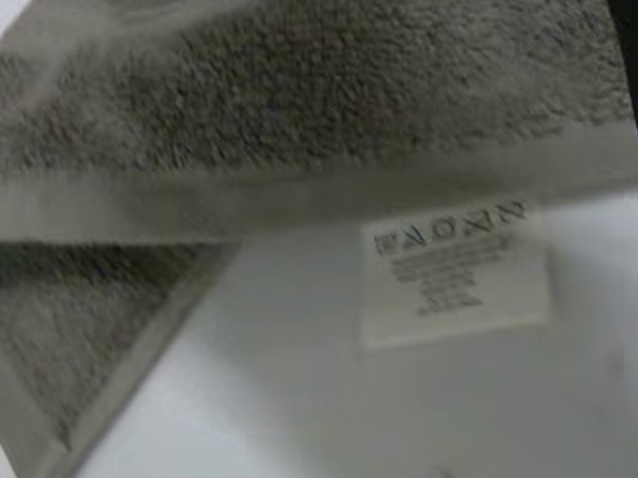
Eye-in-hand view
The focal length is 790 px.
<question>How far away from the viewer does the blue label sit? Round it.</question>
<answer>I can't answer that: there isn't a blue label in the photo.</answer>
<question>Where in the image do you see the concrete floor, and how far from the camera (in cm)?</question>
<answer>I'd need a view that shows the concrete floor, and this one doesn't.</answer>
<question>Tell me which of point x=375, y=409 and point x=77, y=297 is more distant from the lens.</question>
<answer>Point x=77, y=297 sits farther back.</answer>
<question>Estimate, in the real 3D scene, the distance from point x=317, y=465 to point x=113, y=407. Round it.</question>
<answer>Looks like 7 cm.</answer>
